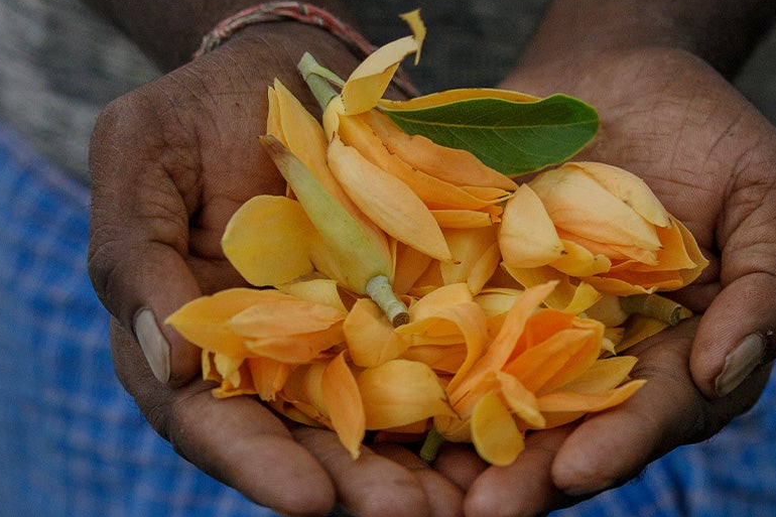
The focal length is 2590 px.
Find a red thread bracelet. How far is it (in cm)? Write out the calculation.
Pixel: (291, 16)
Edges: (217, 22), (402, 67)
Span in the image = sqrt((402 - 217)^2 + (67 - 22)^2) = 190 px
Actual span ≈ 6.3 cm
Distance = focal length * actual span / span in the image = 2590 * 6.3 / 190 = 85.9 cm
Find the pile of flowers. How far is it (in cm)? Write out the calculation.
Pixel: (438, 268)
Edges: (184, 304), (700, 268)
Span in the image = sqrt((700 - 184)^2 + (304 - 268)^2) = 517 px
Actual span ≈ 16.7 cm
Distance = focal length * actual span / span in the image = 2590 * 16.7 / 517 = 83.7 cm
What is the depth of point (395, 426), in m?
0.821
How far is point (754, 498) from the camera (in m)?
0.991
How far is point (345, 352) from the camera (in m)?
0.838
